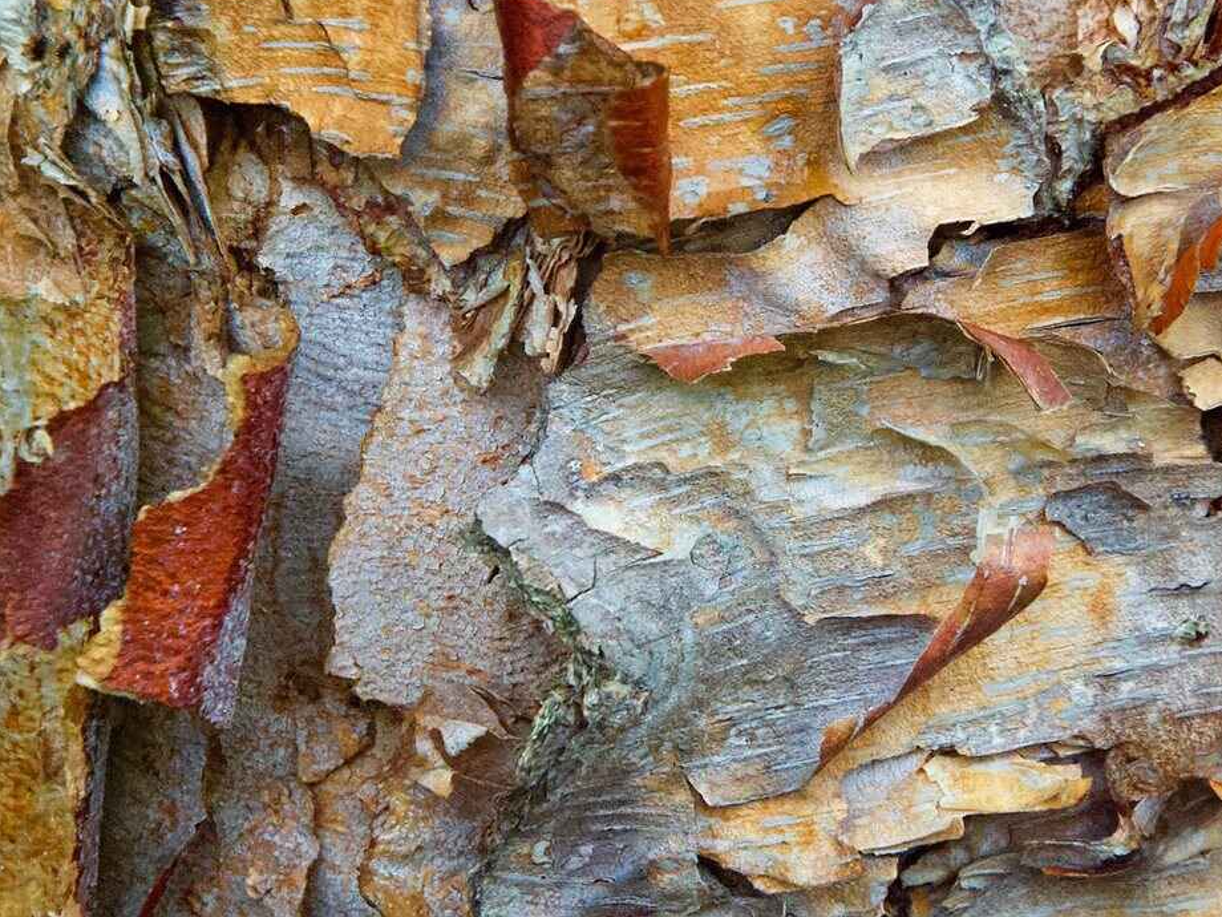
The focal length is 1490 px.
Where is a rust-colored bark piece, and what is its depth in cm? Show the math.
Location: (198, 560)
Endpoints: (144, 698), (290, 322)
Apparent size = √((290 − 144)² + (698 − 322)²) = 403 px
Physical size ≈ 6.0 cm
Depth = focal length × physical size ÷ apparent size = 1490 × 6.0 ÷ 403 = 22.2 cm
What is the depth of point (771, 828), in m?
0.242
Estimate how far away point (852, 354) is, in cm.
23.8
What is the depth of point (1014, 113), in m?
0.229
